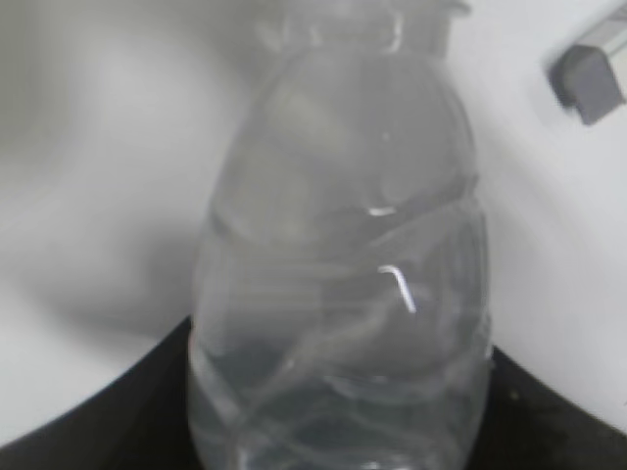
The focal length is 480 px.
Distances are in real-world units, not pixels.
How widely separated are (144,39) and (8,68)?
0.028m

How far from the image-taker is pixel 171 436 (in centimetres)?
8.7

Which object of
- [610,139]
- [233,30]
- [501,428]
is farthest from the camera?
[610,139]

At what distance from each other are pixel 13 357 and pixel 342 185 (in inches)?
3.82

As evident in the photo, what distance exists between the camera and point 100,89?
10.3 cm

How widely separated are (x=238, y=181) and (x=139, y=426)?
62 millimetres

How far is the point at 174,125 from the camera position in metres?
0.109

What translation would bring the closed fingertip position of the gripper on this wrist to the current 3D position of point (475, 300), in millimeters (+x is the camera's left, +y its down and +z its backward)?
(-45, -11, -22)

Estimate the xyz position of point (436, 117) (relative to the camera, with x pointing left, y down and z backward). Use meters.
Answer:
(-0.030, -0.025, -0.118)

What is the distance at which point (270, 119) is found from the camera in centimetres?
11.5

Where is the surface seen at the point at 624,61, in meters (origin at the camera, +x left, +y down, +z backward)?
(-0.071, -0.036, -0.111)

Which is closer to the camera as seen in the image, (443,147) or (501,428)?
(501,428)

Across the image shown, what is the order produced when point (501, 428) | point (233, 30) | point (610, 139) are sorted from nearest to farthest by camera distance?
point (501, 428) → point (233, 30) → point (610, 139)

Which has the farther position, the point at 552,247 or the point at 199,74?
the point at 552,247

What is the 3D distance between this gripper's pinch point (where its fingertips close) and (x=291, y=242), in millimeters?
31

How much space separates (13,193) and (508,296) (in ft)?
0.435

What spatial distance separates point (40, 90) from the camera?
0.102 meters

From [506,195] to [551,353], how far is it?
0.061 meters

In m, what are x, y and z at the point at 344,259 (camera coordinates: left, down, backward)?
(-0.008, 0.011, -0.132)

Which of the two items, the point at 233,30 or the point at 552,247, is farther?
the point at 552,247

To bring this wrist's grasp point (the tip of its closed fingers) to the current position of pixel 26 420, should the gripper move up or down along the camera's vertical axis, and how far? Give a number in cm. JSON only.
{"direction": "down", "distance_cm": 2.1}

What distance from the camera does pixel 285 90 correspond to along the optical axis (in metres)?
0.112

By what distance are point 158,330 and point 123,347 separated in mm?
10

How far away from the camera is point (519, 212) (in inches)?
5.17

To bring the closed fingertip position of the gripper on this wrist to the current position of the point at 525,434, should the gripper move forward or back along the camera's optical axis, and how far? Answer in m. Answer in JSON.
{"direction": "back", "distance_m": 0.050}

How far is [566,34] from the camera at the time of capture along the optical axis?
0.113 m

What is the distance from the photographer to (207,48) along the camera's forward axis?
0.103 m
